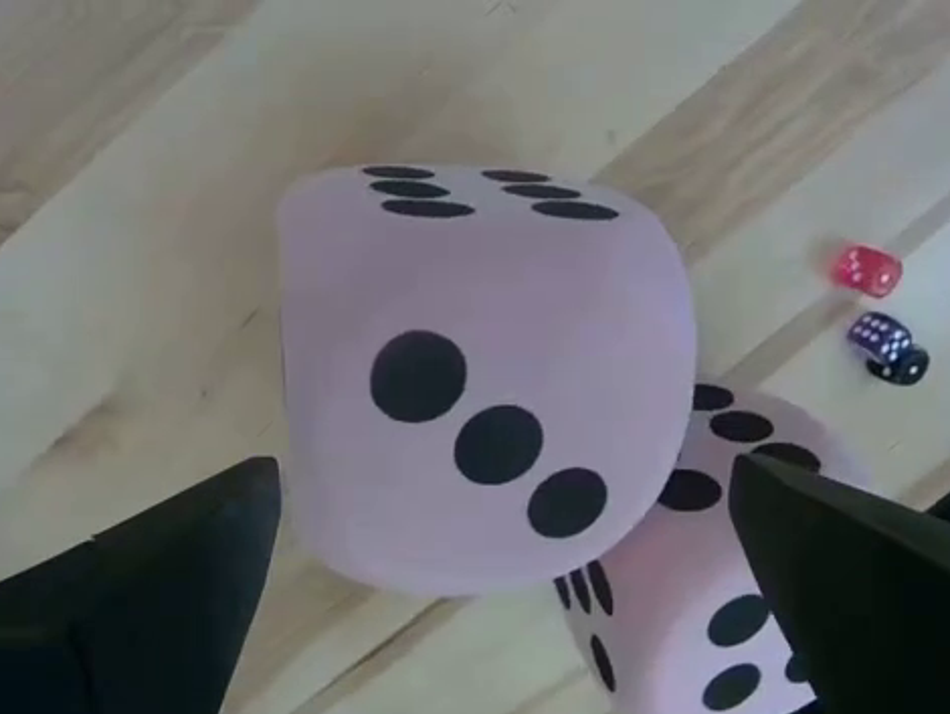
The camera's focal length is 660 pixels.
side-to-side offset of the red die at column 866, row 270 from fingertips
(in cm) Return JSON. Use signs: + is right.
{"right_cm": 13}
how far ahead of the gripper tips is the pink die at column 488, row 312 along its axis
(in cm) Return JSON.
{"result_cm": 1}
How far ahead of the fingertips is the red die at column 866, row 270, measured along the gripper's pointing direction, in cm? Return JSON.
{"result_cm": 12}
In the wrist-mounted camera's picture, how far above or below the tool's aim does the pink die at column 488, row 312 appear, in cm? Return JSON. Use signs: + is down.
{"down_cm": -3}
